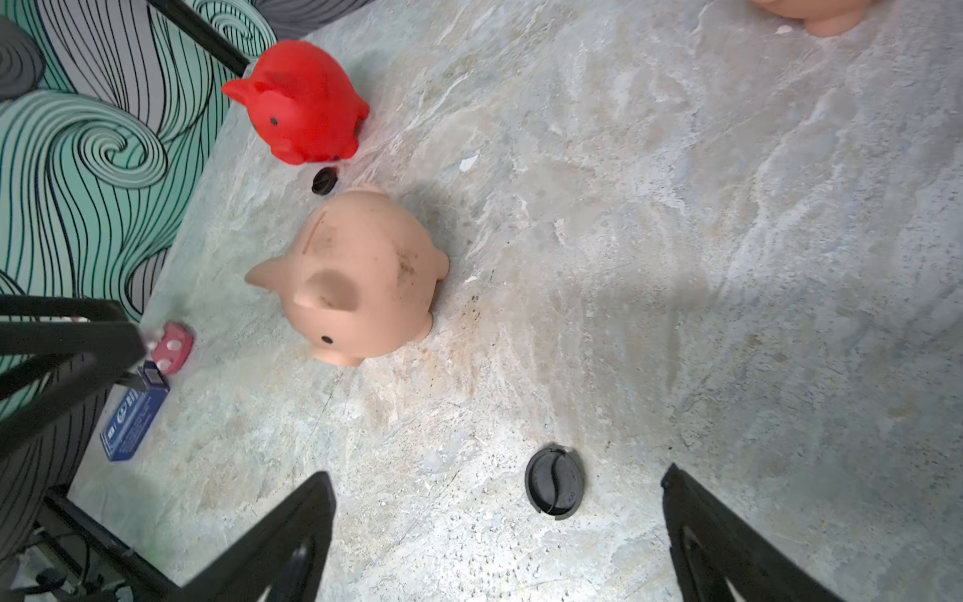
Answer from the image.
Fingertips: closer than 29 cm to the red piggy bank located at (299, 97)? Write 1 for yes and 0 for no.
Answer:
0
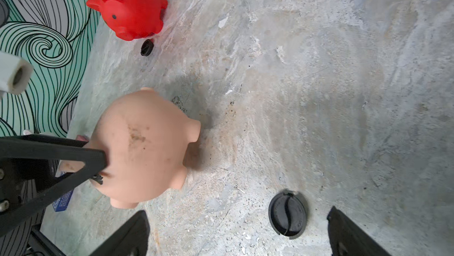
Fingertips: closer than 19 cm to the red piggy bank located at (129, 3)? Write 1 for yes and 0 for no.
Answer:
0
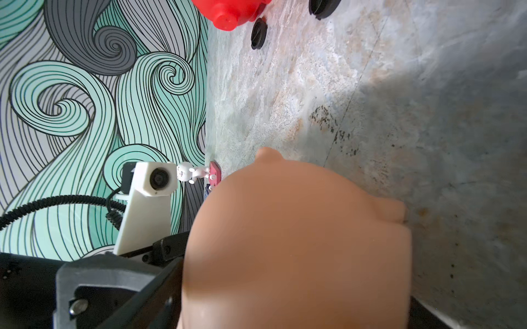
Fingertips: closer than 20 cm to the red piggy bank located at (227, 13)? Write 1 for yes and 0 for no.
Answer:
0
